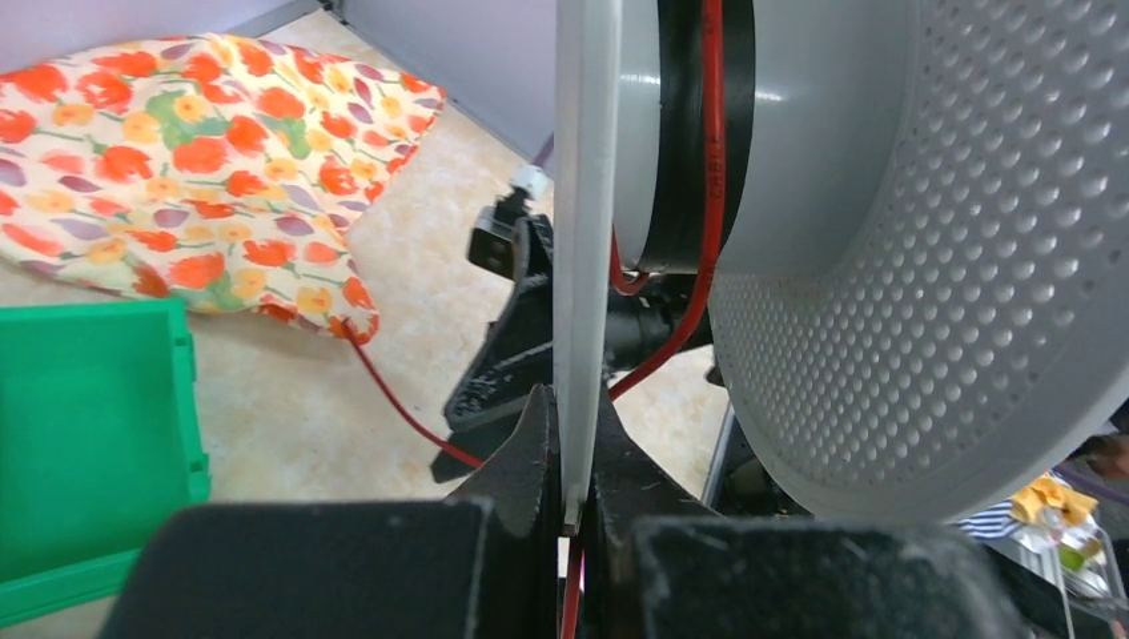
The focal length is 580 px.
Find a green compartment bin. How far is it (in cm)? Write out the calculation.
Position in the image: (104, 459)
Edge pixels: (105, 304), (105, 595)
Size in pixels = 595 - 304 = 291 px
Physical size: about 18.3 cm
Distance from the camera = focal length * physical size / size in pixels = 580 * 18.3 / 291 = 36.5 cm
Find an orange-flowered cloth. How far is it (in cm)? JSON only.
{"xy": [201, 149], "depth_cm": 50.9}
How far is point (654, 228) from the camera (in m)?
0.133
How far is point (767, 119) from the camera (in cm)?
12.0
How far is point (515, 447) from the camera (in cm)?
9.8
